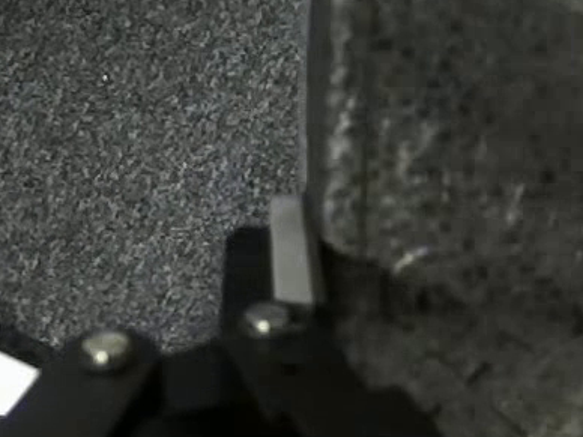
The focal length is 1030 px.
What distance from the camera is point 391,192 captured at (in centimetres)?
14.9

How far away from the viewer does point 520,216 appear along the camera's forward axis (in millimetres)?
150

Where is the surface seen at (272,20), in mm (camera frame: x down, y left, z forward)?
(-233, 22, 1189)

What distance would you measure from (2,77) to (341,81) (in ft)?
3.507

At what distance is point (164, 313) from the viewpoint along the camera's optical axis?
1215mm

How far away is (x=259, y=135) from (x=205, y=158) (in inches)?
2.71

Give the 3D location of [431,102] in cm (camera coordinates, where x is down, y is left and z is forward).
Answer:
(-1.7, -2.0, 14.5)

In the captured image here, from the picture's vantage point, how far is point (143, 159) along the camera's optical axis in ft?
3.895

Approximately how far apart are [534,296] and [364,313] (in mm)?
25

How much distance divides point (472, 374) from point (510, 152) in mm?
34

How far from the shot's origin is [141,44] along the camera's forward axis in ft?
3.836

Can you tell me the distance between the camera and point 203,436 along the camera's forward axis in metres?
0.120

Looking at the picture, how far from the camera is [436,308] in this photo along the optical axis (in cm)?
15.3

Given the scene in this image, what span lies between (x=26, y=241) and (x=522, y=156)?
1085 mm

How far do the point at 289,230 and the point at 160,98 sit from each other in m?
1.051

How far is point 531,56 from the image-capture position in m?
0.144

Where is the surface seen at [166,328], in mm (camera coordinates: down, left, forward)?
(127, 148, 1218)

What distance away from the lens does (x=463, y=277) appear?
0.152 m
